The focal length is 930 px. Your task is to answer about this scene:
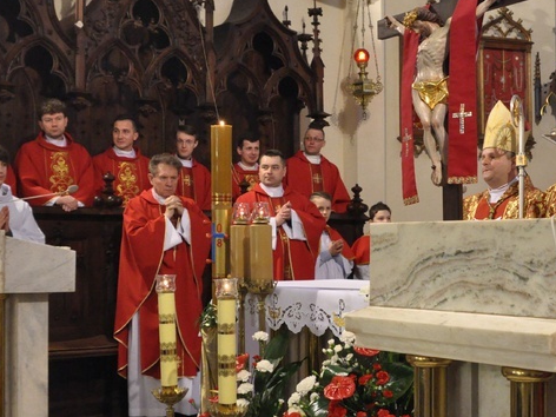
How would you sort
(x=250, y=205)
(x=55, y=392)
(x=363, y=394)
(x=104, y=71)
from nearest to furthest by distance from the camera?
(x=363, y=394) < (x=250, y=205) < (x=55, y=392) < (x=104, y=71)

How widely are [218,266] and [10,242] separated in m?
1.46

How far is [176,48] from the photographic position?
8396 mm

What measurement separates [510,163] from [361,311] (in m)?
2.35

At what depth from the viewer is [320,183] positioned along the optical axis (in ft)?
29.7

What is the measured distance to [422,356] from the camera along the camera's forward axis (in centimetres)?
235

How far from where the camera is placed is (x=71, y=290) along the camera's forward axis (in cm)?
511

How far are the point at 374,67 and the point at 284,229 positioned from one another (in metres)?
3.75

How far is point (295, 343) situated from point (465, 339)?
9.16 feet

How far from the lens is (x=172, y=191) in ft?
23.2

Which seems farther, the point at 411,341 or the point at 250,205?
the point at 250,205

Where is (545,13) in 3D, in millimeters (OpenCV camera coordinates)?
(3416, -2488, 11678)

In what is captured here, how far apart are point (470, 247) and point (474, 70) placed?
5.80 feet

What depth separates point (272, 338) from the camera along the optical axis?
4.37 meters

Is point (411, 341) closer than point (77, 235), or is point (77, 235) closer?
point (411, 341)

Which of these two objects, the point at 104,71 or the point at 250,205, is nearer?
the point at 250,205

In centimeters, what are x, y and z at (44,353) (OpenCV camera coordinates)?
(-124, 77, 504)

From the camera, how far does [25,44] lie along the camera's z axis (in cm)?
766

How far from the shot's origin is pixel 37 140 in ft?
24.8

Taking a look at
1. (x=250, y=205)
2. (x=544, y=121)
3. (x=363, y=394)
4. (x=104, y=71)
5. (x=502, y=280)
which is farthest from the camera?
(x=544, y=121)

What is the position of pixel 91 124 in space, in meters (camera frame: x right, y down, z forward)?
(-1.66, -0.75, 8.40)

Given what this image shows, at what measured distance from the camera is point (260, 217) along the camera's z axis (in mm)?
4298

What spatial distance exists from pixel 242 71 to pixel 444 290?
272 inches
